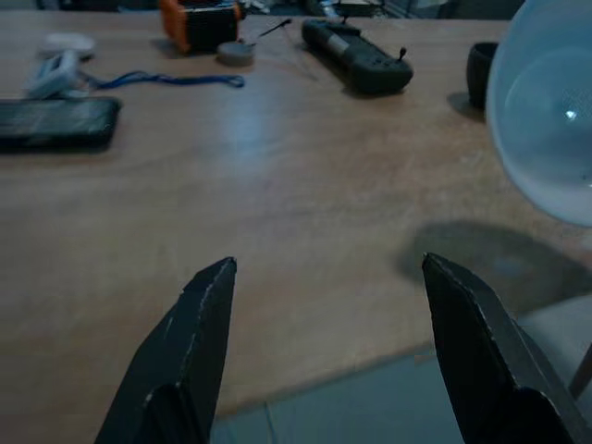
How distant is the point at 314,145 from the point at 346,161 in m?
0.04

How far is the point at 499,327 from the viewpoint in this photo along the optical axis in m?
0.07

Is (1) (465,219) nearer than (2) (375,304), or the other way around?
(2) (375,304)

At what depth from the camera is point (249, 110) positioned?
41.7 cm

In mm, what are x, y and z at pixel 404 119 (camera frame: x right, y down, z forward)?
(116, -118, 445)

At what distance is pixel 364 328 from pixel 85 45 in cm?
47.9

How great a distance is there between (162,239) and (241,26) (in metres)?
0.51

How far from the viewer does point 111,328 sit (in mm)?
209

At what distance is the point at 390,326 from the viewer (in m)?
0.23

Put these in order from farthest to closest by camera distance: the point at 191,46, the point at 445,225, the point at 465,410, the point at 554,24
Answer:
the point at 191,46 > the point at 445,225 > the point at 554,24 > the point at 465,410

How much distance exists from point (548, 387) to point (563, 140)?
9.70 inches

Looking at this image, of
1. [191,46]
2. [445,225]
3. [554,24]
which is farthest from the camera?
[191,46]

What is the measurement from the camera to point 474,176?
369mm

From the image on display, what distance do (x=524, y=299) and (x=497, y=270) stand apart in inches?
1.03

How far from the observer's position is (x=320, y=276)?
0.834 ft

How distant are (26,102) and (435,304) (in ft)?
1.36

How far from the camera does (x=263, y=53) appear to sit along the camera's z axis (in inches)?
21.95

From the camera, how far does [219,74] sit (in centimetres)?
48.4

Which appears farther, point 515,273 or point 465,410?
point 515,273

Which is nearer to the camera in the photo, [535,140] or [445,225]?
[535,140]

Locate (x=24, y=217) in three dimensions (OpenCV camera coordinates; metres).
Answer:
(-0.197, -0.002, 0.264)

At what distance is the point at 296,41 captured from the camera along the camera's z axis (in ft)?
2.01

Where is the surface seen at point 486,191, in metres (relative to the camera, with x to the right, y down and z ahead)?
(0.168, -0.027, 0.353)
